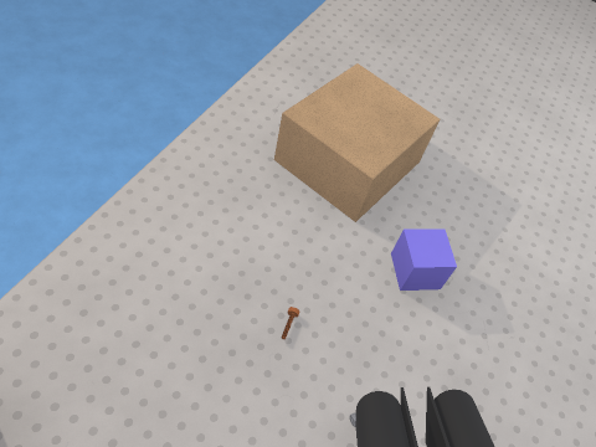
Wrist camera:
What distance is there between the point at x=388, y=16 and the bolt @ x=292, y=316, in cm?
47.9 cm.
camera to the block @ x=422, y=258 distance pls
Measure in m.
0.462 m.
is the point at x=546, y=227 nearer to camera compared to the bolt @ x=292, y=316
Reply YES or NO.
NO.
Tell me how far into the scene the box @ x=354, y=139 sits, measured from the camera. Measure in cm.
49.8 cm.
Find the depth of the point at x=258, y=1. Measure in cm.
217.3 cm.
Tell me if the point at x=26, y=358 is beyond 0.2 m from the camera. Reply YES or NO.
YES.
